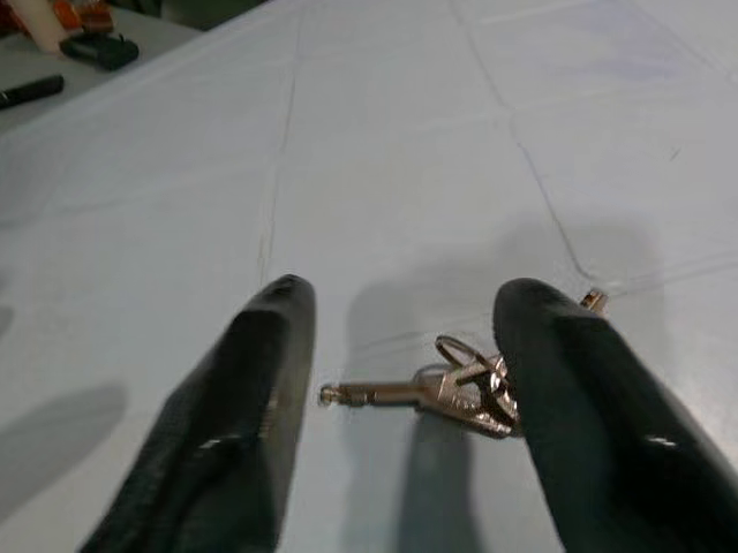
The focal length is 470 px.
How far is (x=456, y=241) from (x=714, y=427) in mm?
92

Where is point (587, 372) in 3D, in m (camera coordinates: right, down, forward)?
(0.031, 0.015, 0.067)

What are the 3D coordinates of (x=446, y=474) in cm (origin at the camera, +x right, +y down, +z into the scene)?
(1.9, 5.1, 11.6)

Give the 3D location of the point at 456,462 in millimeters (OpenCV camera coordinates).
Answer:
(22, 49, 118)

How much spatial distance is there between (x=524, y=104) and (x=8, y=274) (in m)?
0.241

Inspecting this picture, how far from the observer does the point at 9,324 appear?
0.166 m

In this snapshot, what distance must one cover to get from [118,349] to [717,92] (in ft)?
0.920

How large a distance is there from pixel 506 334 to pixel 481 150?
12.8cm

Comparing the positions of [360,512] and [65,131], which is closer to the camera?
[360,512]

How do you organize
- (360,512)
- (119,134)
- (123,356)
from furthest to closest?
(119,134)
(123,356)
(360,512)

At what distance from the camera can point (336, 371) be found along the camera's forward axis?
140 millimetres

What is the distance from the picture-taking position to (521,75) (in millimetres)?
253

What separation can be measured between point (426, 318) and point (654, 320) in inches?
2.70

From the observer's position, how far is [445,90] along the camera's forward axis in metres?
0.250

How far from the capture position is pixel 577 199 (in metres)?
0.180

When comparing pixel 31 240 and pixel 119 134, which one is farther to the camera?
pixel 119 134

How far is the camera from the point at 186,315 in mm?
161

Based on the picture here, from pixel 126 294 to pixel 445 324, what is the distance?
116 mm

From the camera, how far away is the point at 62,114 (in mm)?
273

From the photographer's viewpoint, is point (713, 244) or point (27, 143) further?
point (27, 143)

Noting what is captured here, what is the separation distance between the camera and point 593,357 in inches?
2.68

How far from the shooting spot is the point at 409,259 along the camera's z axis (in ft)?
0.550

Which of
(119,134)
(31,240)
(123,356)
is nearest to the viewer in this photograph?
(123,356)
